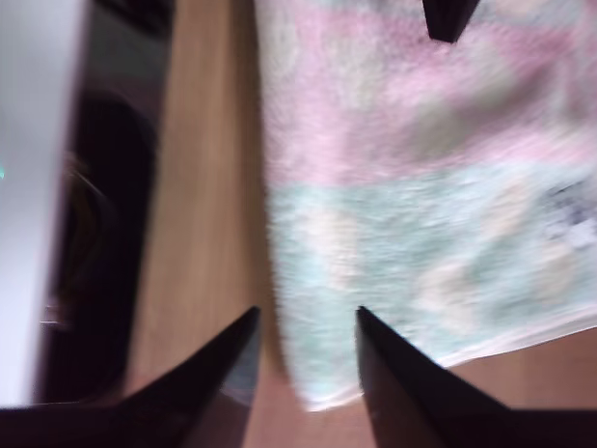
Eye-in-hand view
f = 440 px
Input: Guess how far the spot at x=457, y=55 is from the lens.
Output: 213 mm
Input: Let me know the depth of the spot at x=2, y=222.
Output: 149 mm
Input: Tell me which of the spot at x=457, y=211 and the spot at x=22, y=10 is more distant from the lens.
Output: the spot at x=457, y=211
